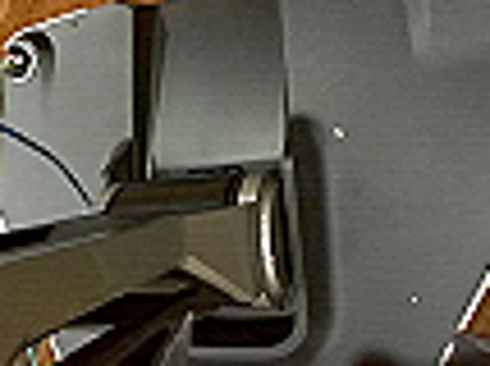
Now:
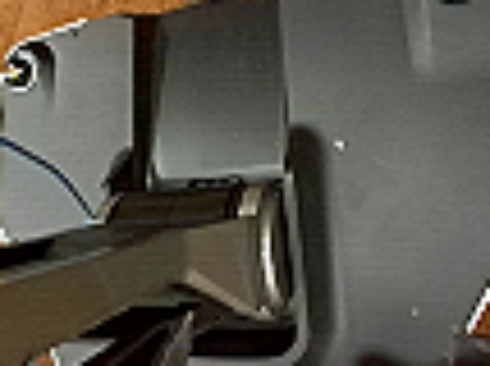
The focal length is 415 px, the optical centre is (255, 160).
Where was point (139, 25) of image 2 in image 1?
[139, 15]
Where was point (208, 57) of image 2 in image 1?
[210, 52]
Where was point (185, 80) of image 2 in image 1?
[187, 75]
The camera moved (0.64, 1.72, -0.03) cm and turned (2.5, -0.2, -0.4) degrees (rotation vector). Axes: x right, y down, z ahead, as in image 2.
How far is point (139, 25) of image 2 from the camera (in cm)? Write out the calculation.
Same point in image 1: (139, 15)
Lens distortion: small
Corrected for the turn = (139, 15) rotated by (-2.5, 0.2, 0.4) degrees = (143, 34)
Parallax in y = 34 - 25 = 9 px, too small to triangulate
Estimated depth: about 53.3 cm
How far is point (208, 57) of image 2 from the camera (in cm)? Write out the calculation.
Same point in image 1: (210, 52)
Lens distortion: small
Corrected for the turn = (210, 52) rotated by (-2.5, 0.2, 0.4) degrees = (213, 71)
Parallax in y = 71 - 57 = 14 px
Pixels from centre = 71 - 160 = -89 px
Depth = (focal length * move down - pixels from centre * move ahead) / parallax = (415 * 1.72 - (-89) * (-0.03)) / 14 = (713.8 - 2.67) / 14 = 711.13 / 14 = 50.8 cm
